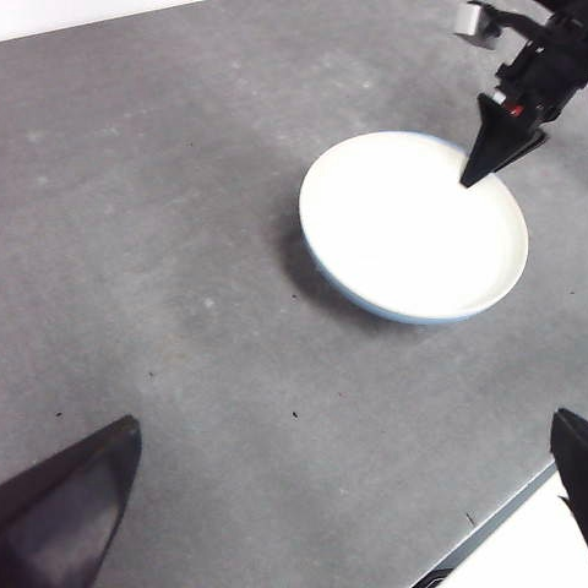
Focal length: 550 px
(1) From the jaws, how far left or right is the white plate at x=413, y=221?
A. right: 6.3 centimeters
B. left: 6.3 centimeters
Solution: A.
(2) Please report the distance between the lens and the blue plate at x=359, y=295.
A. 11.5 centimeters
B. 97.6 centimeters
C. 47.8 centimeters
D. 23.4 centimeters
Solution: C.
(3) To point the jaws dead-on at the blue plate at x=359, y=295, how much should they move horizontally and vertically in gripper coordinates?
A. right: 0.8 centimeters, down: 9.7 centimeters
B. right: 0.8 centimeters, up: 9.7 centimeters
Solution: A.
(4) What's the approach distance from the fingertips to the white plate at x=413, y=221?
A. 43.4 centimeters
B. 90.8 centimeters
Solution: A.
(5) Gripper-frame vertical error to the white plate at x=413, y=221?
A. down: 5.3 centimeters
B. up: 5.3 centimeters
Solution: A.
